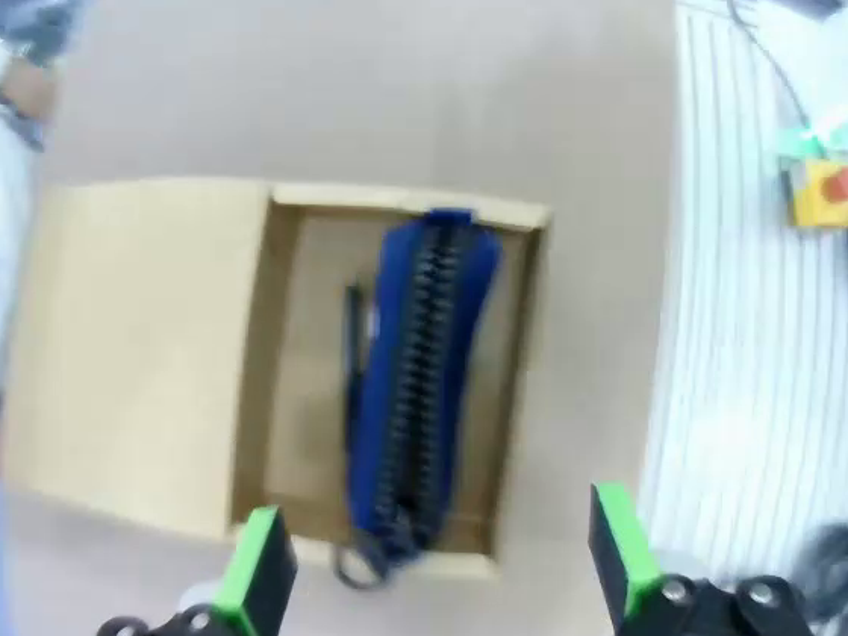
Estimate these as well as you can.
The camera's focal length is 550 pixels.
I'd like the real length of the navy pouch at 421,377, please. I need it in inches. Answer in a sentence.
The overall length of the navy pouch at 421,377 works out to 8.6in.
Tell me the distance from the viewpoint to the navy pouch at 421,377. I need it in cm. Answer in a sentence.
The navy pouch at 421,377 is at a depth of 31.1cm.
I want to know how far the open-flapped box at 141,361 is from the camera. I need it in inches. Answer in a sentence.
The open-flapped box at 141,361 is at a depth of 13.2in.
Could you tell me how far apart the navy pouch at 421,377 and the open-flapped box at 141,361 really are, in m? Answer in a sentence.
The Euclidean distance from the navy pouch at 421,377 to the open-flapped box at 141,361 measures 0.193m.
